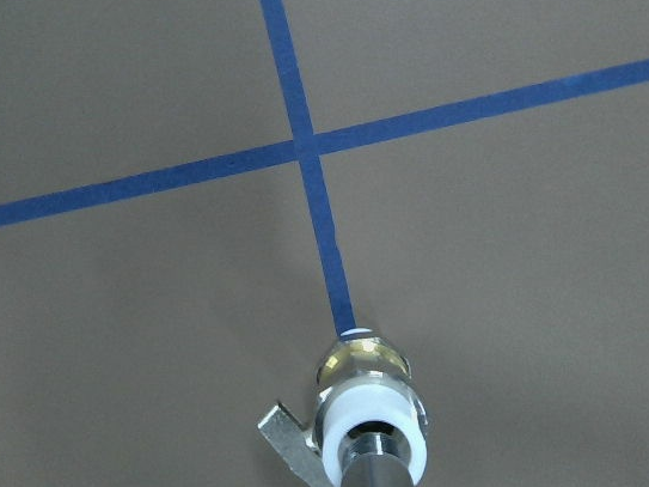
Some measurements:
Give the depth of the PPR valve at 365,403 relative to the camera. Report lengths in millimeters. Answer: 198mm
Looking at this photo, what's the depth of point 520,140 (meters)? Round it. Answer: 0.26m
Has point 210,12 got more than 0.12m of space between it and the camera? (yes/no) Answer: Yes
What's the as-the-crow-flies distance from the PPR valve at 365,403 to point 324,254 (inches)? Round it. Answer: 3in
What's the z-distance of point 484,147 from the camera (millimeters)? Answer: 256mm
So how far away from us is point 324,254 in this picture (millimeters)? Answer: 264mm
